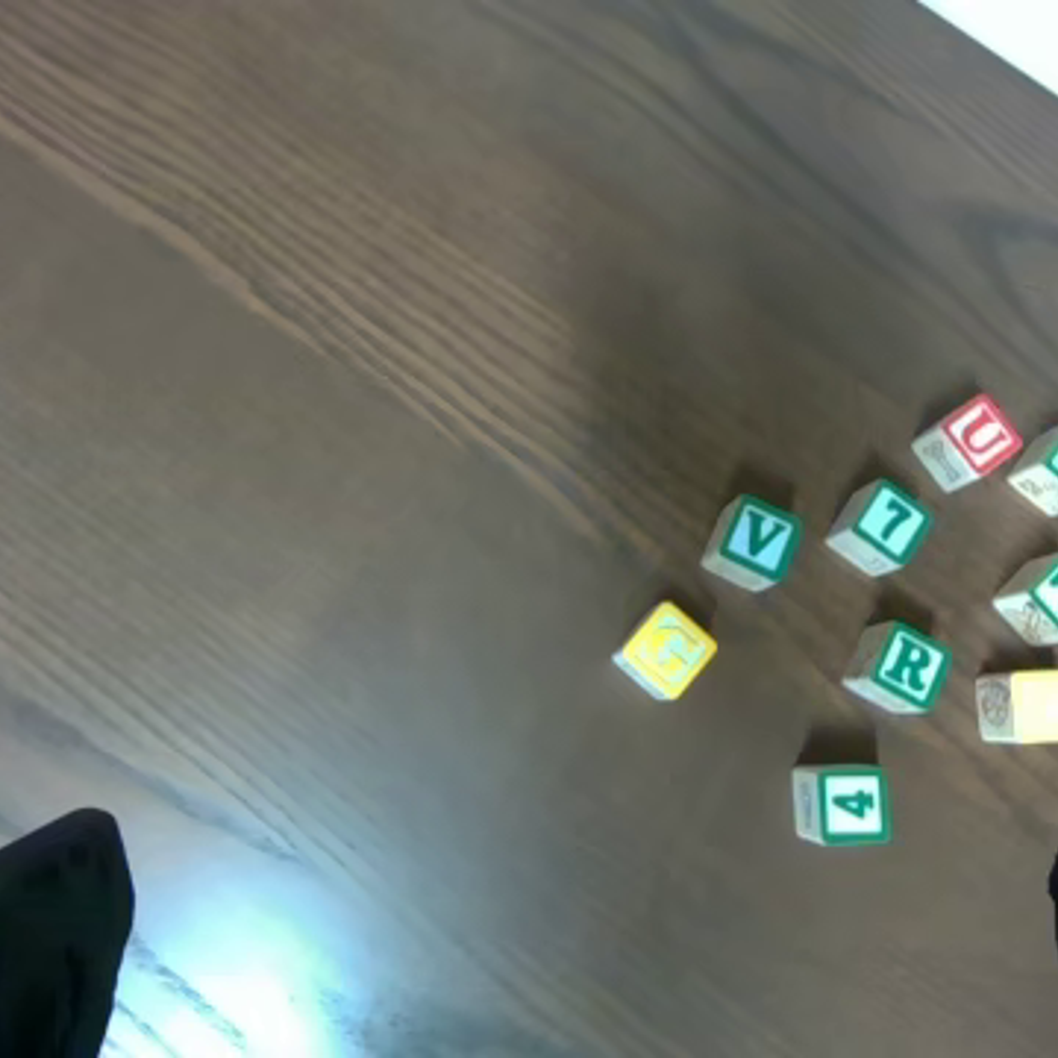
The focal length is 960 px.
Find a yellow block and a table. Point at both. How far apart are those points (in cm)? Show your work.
Yellow block: at (665, 648), depth ≈ 39.5 cm
Table: at (636, 985), depth ≈ 39.6 cm
Offset in the image plane ≈ 14.2 cm
Depth offset = 39.6 − 39.5 = 0.1 cm
Distance = √(offset in the image plane² + depth offset²) = √(14.2² + 0.1²) = 14.2 cm
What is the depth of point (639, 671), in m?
0.393
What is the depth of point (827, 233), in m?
0.477
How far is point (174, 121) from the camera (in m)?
0.445
